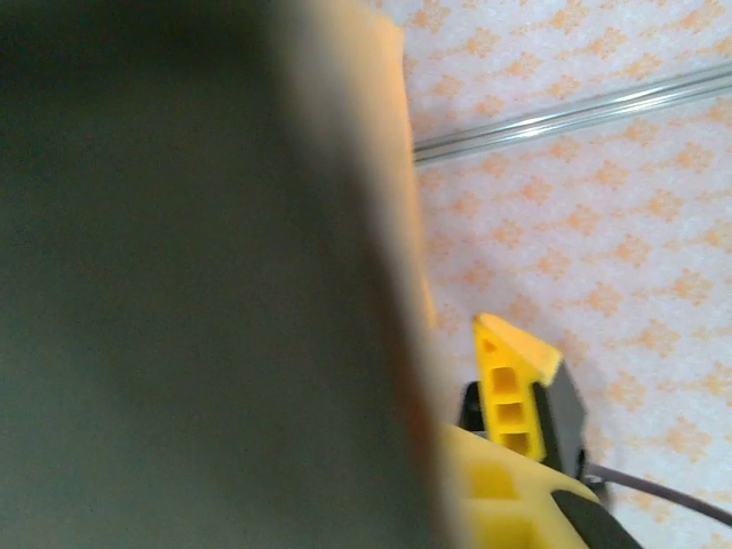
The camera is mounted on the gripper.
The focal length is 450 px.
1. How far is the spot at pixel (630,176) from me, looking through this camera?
Approximately 0.749 m
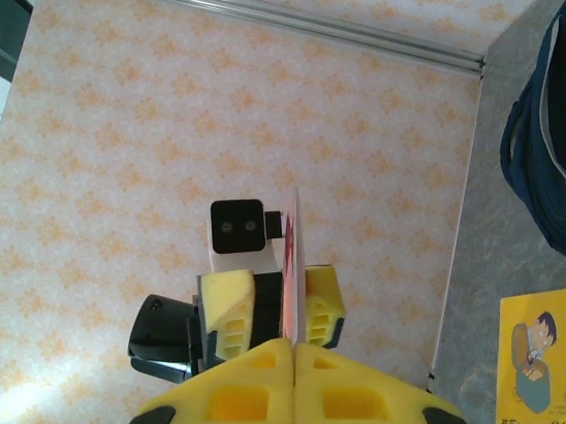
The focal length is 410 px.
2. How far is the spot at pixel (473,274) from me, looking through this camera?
Approximately 0.648 m
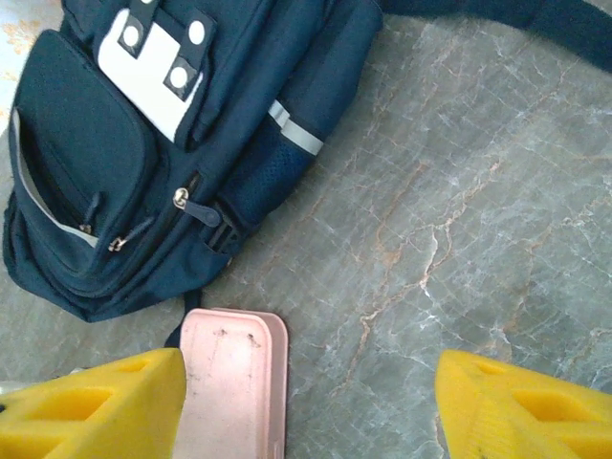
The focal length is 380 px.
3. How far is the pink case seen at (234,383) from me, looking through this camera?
Approximately 0.267 m
